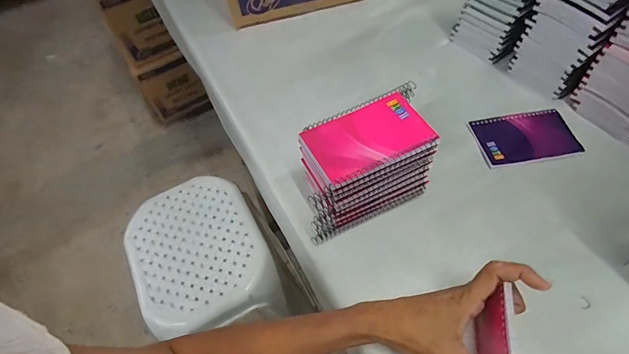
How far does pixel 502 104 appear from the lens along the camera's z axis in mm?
545

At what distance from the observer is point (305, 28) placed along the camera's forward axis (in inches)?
26.46

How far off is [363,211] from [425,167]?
90 mm

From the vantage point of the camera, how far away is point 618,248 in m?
0.390

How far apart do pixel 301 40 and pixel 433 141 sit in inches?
14.82

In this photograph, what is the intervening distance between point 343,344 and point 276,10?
2.056ft

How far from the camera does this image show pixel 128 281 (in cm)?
136.6

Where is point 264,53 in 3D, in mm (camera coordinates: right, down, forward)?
(-91, -223, 629)

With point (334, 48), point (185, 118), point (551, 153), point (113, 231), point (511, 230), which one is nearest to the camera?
point (511, 230)

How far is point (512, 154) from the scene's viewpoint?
18.62 inches

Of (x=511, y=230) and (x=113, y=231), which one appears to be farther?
(x=113, y=231)

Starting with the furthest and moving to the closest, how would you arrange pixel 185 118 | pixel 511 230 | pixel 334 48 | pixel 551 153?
1. pixel 185 118
2. pixel 334 48
3. pixel 551 153
4. pixel 511 230

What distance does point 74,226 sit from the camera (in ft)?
4.898

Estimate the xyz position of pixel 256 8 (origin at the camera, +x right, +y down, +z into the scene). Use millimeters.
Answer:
(-114, -332, 683)

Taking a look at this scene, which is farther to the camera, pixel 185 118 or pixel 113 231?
pixel 185 118

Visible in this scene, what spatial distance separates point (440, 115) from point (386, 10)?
32.9 cm

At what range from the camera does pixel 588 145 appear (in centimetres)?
47.9

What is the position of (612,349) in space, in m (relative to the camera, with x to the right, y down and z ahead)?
(0.291, 0.168, 0.338)

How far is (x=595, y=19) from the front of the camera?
17.07 inches

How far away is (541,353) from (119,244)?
1.491 metres

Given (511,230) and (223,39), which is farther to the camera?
(223,39)

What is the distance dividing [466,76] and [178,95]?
54.55 inches

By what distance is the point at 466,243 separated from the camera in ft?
1.320
